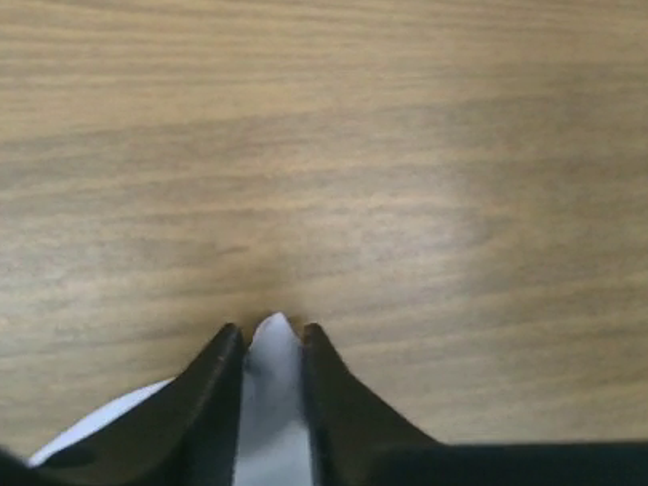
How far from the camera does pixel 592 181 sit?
164 millimetres

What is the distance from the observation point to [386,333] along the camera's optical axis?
15.7 cm

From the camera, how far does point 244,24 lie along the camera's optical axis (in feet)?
0.50

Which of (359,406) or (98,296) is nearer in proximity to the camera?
(359,406)

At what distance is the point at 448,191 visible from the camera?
0.16 metres

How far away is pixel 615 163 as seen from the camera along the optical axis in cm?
16.5

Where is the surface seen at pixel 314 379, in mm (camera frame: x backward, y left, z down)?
(-107, 2, 23)

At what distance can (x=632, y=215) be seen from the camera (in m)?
0.17

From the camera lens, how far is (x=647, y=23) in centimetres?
16.6

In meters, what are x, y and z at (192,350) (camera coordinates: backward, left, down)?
(-0.150, 0.032, 0.026)

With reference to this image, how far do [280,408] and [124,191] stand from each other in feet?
0.21

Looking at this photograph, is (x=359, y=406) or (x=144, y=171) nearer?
(x=359, y=406)

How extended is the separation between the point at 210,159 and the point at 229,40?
2.9cm

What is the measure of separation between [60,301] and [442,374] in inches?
3.75

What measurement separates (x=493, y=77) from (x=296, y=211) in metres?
0.06

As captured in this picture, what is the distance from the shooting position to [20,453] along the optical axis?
14.5 cm

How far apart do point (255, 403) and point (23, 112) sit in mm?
87

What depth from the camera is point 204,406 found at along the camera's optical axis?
0.09m

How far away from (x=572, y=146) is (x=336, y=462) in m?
0.12

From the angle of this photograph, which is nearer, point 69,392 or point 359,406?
point 359,406

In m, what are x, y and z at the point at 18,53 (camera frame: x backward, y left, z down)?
(-0.144, 0.072, -0.044)
